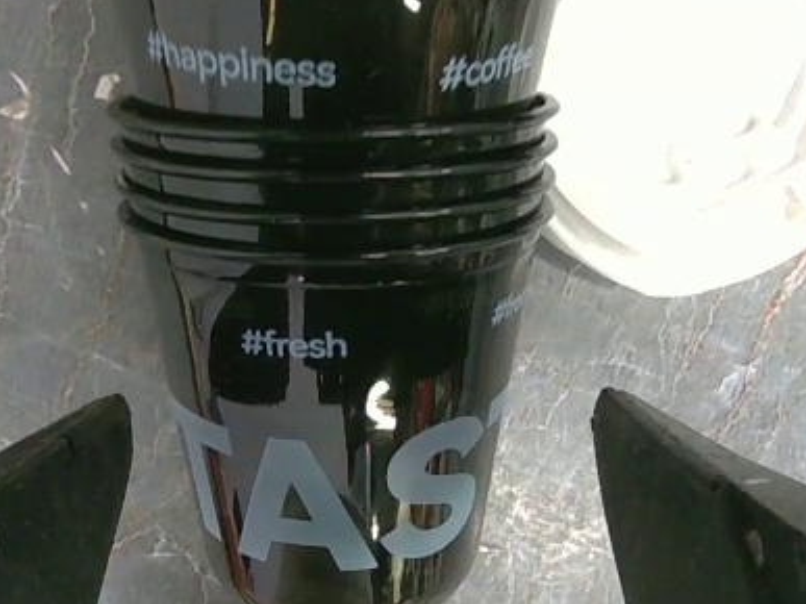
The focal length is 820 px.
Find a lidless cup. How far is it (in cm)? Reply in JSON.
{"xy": [421, 28], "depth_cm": 11.5}
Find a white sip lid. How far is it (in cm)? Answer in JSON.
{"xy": [717, 73], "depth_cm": 18.2}
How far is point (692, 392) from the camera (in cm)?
22.3
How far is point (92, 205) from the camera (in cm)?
21.9
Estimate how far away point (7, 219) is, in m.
0.220
